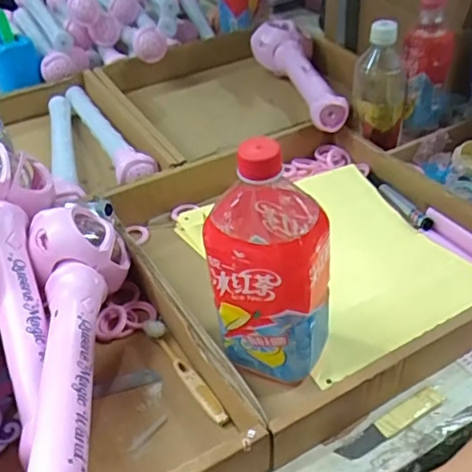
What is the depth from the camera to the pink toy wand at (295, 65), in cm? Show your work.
Opposite edges: (260, 25), (346, 120)
Real size across the line of sight: about 19.9 cm
Apparent size = sqrt((346 - 260)^2 + (120 - 25)^2) = 128 px
Focal length: about 560 px
Distance from the camera = focal length * real size / apparent size = 560 * 19.9 / 128 = 87.1 cm
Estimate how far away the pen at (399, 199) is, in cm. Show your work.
Opposite edges: (367, 175), (431, 229)
Real size across the line of sight: about 10.3 cm
Apparent size = sqrt((431 - 367)^2 + (229 - 175)^2) = 84 px
Distance from the camera = focal length * real size / apparent size = 560 * 10.3 / 84 = 68.7 cm
